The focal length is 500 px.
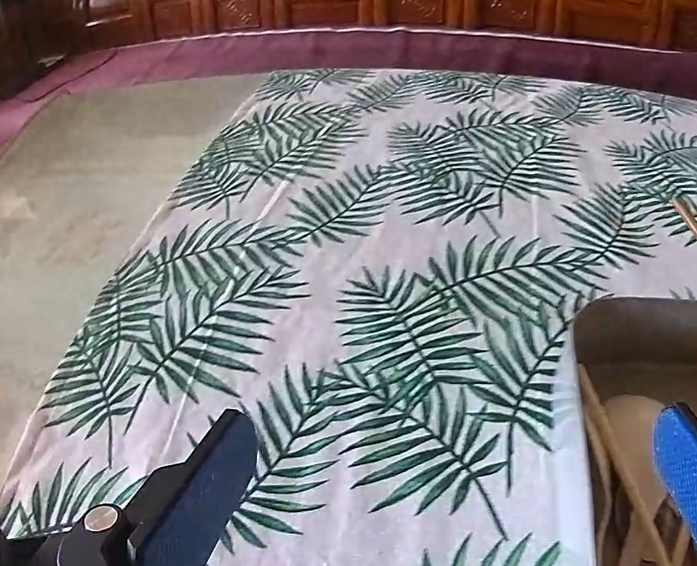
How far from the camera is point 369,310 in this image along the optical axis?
30.0 cm

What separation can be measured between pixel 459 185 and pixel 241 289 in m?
0.19

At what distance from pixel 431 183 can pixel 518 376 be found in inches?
7.49

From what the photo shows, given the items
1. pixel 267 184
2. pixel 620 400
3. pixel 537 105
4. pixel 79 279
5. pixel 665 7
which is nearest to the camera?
pixel 620 400

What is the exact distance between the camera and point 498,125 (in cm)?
45.7

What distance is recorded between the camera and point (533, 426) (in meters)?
0.23

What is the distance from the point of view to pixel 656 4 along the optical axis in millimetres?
895

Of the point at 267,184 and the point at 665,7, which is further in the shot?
the point at 665,7

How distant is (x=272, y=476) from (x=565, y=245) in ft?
0.80

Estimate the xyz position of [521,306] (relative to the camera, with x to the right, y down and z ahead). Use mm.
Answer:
(104, 14, 290)

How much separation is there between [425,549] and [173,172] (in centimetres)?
39.0

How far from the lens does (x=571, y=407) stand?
18.9 centimetres

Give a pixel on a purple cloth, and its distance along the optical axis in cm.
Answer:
[425, 48], 94.6 cm

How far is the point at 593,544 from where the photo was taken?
13.8cm

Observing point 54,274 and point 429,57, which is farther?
point 429,57

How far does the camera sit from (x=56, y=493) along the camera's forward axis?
0.752 ft

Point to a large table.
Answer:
(10, 239)

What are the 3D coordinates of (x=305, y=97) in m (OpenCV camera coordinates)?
(-0.055, -0.208, 0.541)

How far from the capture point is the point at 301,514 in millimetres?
216
